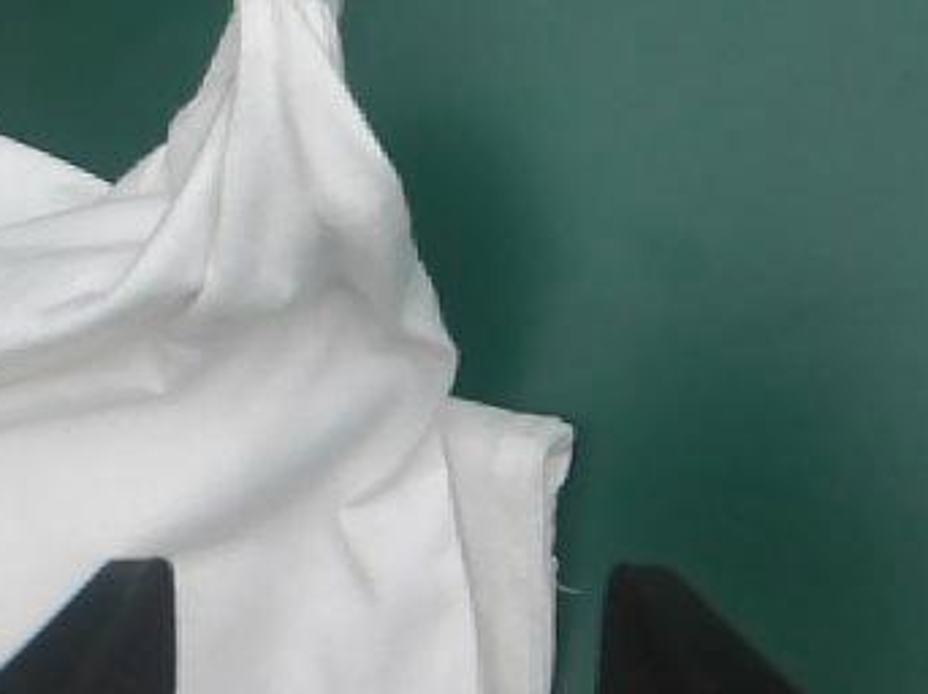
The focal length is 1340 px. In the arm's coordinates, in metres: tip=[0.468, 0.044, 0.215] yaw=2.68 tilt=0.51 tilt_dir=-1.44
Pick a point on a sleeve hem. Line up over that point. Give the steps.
Sleeve hem: at (538, 535)
Where the gripper would land: (585, 520)
Gap right in the image ≈ -0.007 m
Gap up in the image ≈ -0.002 m
Image right, in the arm's axes = (cos(yaw), sin(yaw)) = (cos(2.68), sin(2.68)) = (-0.895, 0.445)
Image up, in the arm's axes = (-sin(yaw), cos(yaw)) = (-0.445, -0.895)
Move = gap right × image right + gap up × image up = -0.007 × (-0.895, 0.445) + (-0.002) × (-0.445, -0.895) = (0.007, -0.001) m
Target = tip + move = (0.468, 0.044) + (0.007, -0.001) = (0.475, 0.043) m
Length of the move = √(0.007² + (-0.001)²) = 0.007 m
Lined up before moving (within 0.02 m)? 0.007 < 0.02, so yes
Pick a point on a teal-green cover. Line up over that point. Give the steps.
Teal-green cover: at (864, 126)
Where the gripper would land: (585, 520)
Gap right in the image ≈ 0.048 m
Gap up in the image ≈ 0.071 m
Image right, in the arm's axes = (cos(yaw), sin(yaw)) = (cos(2.68), sin(2.68)) = (-0.895, 0.445)
Image up, in the arm's axes = (-sin(yaw), cos(yaw)) = (-0.445, -0.895)
Move = gap right × image right + gap up × image up = 0.048 × (-0.895, 0.445) + 0.071 × (-0.445, -0.895) = (-0.075, -0.042) m
Target = tip + move = (0.468, 0.044) + (-0.075, -0.042) = (0.393, 0.002) m
Length of the move = √((-0.075)² + (-0.042)²) = 0.086 m
Lined up before moving (within 0.02 m)? 0.086 ≥ 0.02, so no
